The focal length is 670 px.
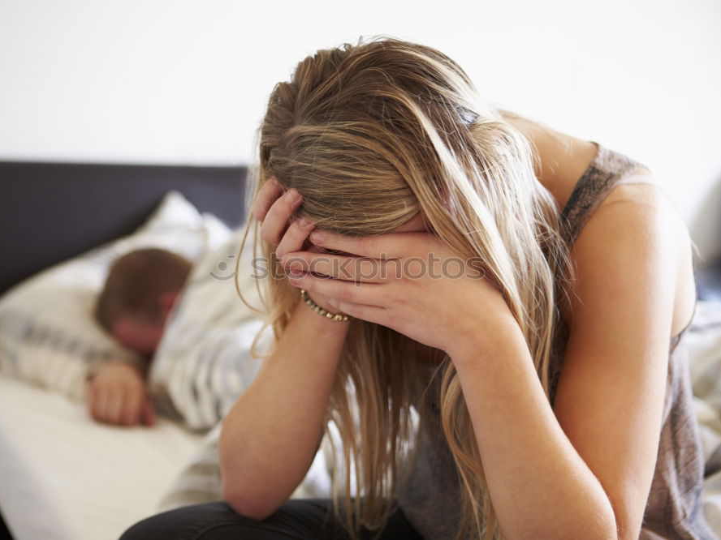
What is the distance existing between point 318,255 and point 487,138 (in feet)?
0.68

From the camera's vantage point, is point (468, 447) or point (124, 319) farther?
point (124, 319)

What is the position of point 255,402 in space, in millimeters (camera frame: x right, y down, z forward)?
(-131, 166, 835)

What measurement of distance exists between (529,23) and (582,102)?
366 millimetres

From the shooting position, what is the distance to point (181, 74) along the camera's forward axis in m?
1.87

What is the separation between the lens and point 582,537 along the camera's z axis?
2.03 ft

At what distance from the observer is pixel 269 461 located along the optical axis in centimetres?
81

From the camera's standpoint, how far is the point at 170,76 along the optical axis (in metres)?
1.86

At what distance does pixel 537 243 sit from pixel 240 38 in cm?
149

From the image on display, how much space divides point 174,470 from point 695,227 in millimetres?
2338

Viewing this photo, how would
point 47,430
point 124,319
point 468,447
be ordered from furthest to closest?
point 124,319, point 47,430, point 468,447

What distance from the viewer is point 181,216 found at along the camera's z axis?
1.81 meters

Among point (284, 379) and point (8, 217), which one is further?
point (8, 217)

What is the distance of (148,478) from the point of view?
1.12 m

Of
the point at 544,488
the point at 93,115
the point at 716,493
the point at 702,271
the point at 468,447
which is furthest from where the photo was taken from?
the point at 702,271

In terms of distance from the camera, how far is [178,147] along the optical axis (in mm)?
1922

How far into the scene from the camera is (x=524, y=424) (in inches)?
25.0

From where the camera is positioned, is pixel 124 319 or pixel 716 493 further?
pixel 124 319

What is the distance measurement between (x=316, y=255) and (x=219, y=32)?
142 centimetres

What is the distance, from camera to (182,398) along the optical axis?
1.33 m

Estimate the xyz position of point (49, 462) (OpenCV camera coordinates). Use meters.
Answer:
(-0.53, 0.33, 1.14)

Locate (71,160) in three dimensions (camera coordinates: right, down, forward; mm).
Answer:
(-774, -292, 1777)

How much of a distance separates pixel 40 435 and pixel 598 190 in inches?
42.1
